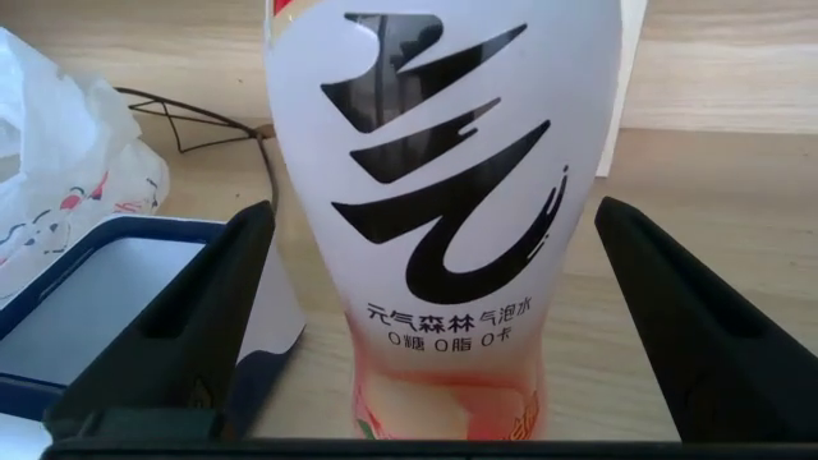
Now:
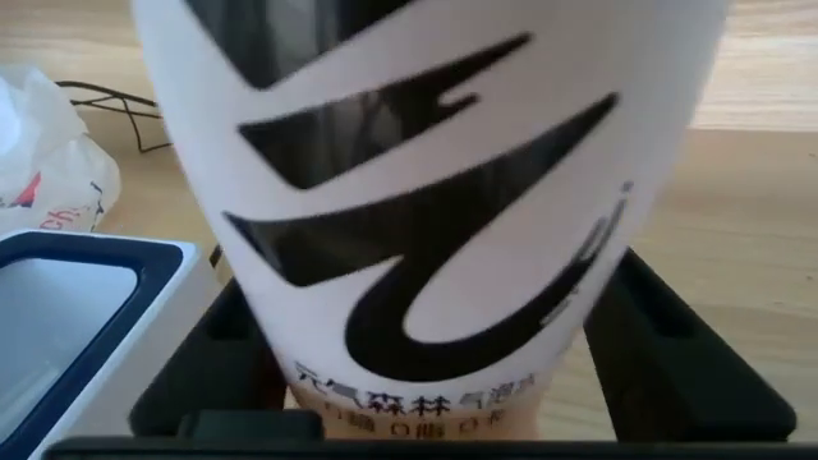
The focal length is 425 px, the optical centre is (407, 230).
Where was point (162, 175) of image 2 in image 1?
[200, 173]
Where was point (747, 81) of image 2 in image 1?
[746, 86]
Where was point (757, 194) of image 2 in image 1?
[752, 191]
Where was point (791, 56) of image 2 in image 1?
[787, 63]
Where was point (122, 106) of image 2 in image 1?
[162, 110]
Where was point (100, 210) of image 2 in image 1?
[155, 203]
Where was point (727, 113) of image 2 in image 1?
[728, 115]
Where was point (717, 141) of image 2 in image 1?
[718, 142]
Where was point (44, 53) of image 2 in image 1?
[91, 62]
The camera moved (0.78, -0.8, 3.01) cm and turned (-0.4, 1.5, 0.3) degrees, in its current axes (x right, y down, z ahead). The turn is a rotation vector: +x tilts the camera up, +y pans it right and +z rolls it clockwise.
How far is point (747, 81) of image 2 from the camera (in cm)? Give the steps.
Match in image 1: (746, 86)
Lens distortion: small
Without the rotation = (746, 86) rotated by (0.4, -1.5, -0.3) degrees = (728, 84)
Disparity in x = 728 - 747 = -19 px
Pixels from centre = 728 - 407 = 321 px
Depth = (focal length * move right - pixels from centre * move ahead) / disparity = (425 * 0.78 - 321 * 3.01) / (-19) = (331.5 - 966.21) / (-19) = -634.71 / (-19) = 33.4 cm
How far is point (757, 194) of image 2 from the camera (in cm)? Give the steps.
Match in image 1: (752, 191)
Lens distortion: small
Without the rotation = (752, 191) rotated by (0.4, -1.5, -0.3) degrees = (734, 187)
Disparity in x = 734 - 757 = -23 px
Pixels from centre = 734 - 407 = 327 px
Depth = (focal length * move right - pixels from centre * move ahead) / disparity = (425 * 0.78 - 327 * 3.01) / (-23) = (331.5 - 984.27) / (-23) = -652.77 / (-23) = 28.4 cm
